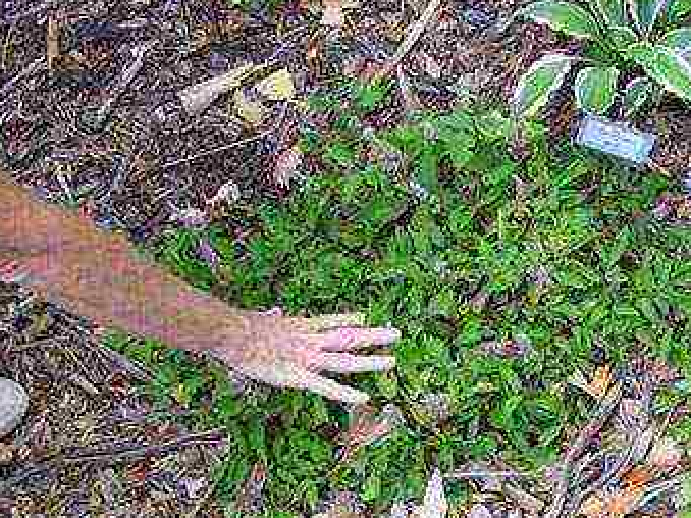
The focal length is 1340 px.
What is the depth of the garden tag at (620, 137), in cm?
276.6
